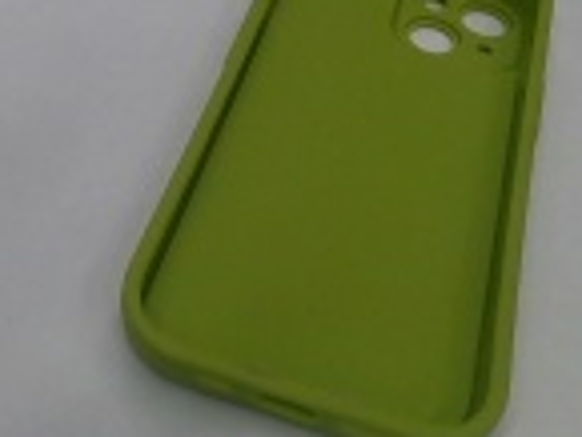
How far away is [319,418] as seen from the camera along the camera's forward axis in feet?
0.568

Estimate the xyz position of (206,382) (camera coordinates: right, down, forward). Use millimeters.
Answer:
(-17, 32, 174)

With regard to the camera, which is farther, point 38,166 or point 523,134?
point 523,134

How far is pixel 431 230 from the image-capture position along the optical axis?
0.688ft

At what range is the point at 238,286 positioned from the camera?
191 millimetres

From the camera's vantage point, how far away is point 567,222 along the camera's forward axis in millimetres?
218

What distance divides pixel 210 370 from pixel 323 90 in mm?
90

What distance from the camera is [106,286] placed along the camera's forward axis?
7.34 inches

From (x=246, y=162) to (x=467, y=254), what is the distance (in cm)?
5.4

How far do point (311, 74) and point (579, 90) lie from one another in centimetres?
7.2

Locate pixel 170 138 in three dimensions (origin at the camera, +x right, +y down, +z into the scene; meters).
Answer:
(-0.030, -0.020, 0.215)

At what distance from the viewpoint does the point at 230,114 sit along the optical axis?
0.222 meters

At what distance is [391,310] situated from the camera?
195 millimetres

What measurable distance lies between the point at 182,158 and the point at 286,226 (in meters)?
0.029

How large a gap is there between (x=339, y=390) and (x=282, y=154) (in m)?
0.062

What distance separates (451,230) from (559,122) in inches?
2.01

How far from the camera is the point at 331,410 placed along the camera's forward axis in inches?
6.76

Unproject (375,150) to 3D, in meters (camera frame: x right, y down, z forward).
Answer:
(0.020, -0.017, 0.223)

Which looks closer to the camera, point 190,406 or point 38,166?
point 190,406

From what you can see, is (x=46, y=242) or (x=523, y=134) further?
(x=523, y=134)

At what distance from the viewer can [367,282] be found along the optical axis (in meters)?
0.198

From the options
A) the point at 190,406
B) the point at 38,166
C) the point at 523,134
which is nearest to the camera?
the point at 190,406

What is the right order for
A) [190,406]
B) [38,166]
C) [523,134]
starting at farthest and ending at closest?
[523,134]
[38,166]
[190,406]
